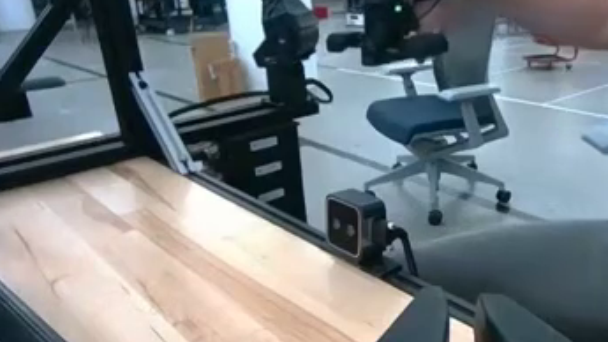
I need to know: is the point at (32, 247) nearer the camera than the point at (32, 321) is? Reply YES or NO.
NO
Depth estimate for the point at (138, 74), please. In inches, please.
31.0
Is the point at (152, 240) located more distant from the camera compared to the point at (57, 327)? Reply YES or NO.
YES
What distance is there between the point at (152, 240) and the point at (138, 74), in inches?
11.7
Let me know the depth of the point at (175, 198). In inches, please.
25.9
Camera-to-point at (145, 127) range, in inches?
31.4
